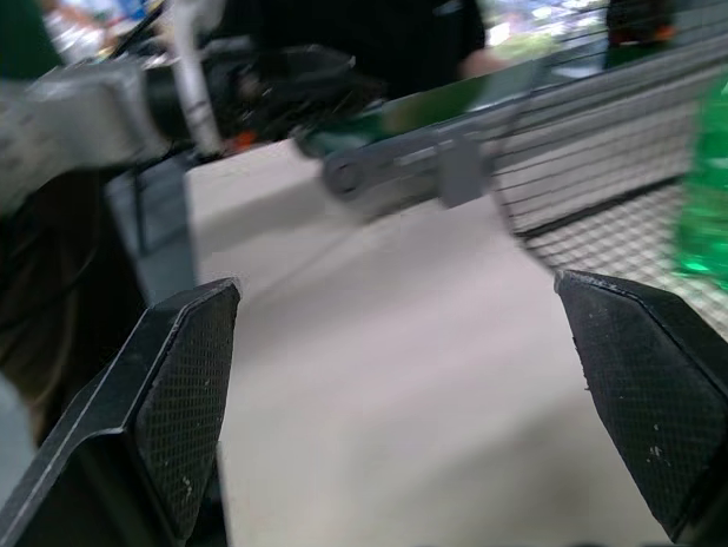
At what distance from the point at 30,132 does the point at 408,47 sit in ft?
2.38

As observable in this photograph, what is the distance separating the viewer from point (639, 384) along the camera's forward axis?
2.95 inches

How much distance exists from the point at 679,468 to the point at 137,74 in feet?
1.03

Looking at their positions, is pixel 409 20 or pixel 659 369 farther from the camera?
pixel 409 20

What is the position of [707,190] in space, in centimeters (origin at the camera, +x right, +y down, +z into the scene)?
(18.2, -4.4, 24.5)

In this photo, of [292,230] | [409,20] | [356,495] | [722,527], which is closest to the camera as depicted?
[722,527]

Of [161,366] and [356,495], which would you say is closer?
[161,366]

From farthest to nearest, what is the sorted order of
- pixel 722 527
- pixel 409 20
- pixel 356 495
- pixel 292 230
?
pixel 409 20
pixel 292 230
pixel 356 495
pixel 722 527

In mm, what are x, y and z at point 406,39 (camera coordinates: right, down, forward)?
(78, -425, 837)

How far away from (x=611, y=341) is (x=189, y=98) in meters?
0.27

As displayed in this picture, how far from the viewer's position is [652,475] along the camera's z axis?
0.07 m

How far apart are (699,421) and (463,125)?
328 mm

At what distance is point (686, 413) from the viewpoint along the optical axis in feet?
0.21

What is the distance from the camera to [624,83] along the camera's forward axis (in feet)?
1.36

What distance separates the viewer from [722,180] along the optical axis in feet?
0.79

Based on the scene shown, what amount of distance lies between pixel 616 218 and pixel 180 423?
1.117ft

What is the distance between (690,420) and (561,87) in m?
0.39

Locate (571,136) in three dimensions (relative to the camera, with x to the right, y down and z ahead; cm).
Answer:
(19.2, -12.7, 42.9)

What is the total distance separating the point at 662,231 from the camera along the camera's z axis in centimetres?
31.3

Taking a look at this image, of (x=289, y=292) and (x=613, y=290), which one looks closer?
(x=613, y=290)

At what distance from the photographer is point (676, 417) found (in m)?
0.07

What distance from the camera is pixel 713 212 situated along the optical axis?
9.81 inches

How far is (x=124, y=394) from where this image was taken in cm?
5.9
